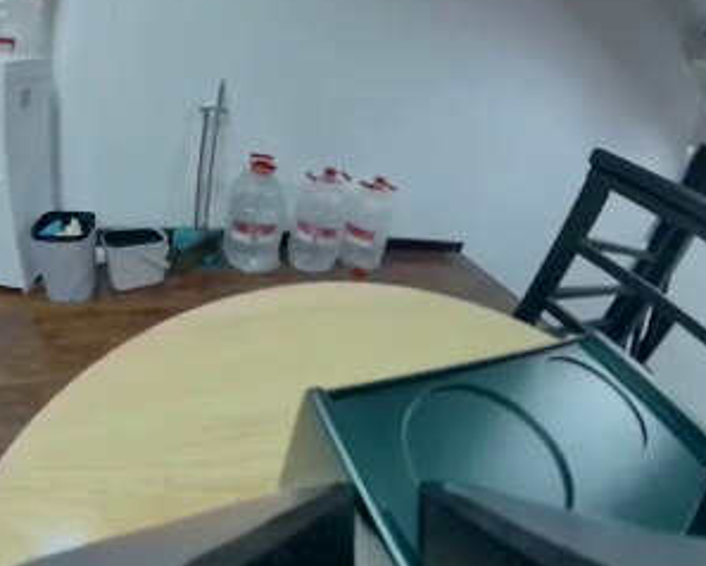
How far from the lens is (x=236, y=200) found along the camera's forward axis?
4.999 ft

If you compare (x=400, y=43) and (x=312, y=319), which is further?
(x=400, y=43)

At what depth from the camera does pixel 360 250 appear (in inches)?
75.18

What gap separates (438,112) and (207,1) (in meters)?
1.26

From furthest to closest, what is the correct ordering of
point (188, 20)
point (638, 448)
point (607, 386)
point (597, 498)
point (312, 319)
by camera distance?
1. point (188, 20)
2. point (312, 319)
3. point (607, 386)
4. point (638, 448)
5. point (597, 498)

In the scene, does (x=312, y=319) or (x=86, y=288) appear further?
(x=86, y=288)

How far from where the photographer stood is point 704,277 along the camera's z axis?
363.5 centimetres

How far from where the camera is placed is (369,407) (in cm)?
14.4

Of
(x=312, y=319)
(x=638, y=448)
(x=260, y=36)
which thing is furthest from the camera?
(x=260, y=36)

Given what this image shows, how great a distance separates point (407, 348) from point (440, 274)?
2032 mm

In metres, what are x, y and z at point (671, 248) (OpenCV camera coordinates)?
(1.385, -0.183, 1.235)

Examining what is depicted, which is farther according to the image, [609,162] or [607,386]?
[609,162]

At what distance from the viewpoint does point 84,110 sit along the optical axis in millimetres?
1140

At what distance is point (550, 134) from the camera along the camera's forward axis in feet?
7.64

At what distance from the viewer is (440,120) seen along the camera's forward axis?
190.5 cm

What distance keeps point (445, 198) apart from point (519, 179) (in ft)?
2.28

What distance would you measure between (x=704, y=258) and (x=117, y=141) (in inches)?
245.45

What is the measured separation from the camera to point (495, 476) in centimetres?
13.1

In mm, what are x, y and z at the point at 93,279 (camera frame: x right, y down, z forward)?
(-975, -30, 1197)

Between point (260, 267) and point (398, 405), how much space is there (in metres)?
1.59

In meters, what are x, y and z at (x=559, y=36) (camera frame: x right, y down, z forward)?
(1.296, -1.626, 1.875)

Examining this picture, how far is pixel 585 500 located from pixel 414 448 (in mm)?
90

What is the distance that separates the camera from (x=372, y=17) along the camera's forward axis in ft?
4.73
